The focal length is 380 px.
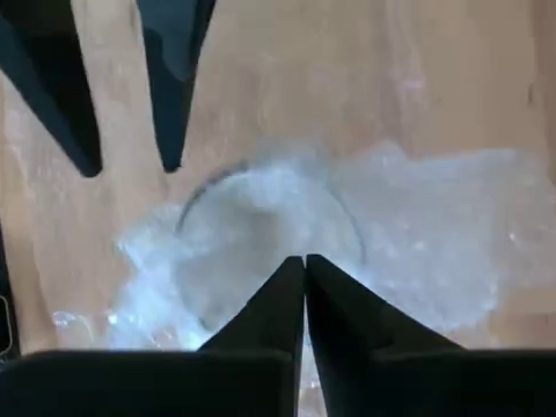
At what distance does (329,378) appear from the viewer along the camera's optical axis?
80mm

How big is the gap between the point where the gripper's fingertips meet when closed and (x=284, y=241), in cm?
15.3

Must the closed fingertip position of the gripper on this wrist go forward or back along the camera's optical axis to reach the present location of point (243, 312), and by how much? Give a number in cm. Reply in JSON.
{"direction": "back", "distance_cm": 4.0}

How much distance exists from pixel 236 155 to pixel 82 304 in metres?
0.16

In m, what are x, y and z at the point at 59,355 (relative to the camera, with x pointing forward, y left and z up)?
(0.033, 0.020, -0.013)

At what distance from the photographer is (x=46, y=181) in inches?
10.90

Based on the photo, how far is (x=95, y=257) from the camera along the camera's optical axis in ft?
0.90

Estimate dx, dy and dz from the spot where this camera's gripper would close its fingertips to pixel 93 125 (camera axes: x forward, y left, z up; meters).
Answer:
(0.027, 0.077, 0.049)

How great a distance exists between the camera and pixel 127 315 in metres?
0.27

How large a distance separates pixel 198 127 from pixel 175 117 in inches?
5.75

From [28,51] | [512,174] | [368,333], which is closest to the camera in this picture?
[368,333]

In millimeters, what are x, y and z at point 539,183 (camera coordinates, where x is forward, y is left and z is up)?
(247, -172, 16)

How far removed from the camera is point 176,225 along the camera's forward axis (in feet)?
0.88

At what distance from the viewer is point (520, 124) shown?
248 millimetres

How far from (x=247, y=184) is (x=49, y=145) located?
0.15 m

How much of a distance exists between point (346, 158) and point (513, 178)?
0.11 meters

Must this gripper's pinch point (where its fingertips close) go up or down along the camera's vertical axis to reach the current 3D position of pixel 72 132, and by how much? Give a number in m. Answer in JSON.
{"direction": "up", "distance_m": 0.044}

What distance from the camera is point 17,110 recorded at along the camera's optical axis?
27.7 centimetres

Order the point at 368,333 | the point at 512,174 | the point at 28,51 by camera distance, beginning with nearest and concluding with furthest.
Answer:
the point at 368,333
the point at 28,51
the point at 512,174

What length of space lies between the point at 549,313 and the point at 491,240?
0.198ft

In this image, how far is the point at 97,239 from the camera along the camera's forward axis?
0.27 m

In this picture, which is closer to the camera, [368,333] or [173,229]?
[368,333]

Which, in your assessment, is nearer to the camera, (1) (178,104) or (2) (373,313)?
(2) (373,313)

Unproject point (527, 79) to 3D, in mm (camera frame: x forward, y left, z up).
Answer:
(248, -165, 85)

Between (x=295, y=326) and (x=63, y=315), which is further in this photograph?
(x=63, y=315)

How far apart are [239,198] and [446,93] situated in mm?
158

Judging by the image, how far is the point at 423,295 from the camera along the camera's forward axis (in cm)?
25.4
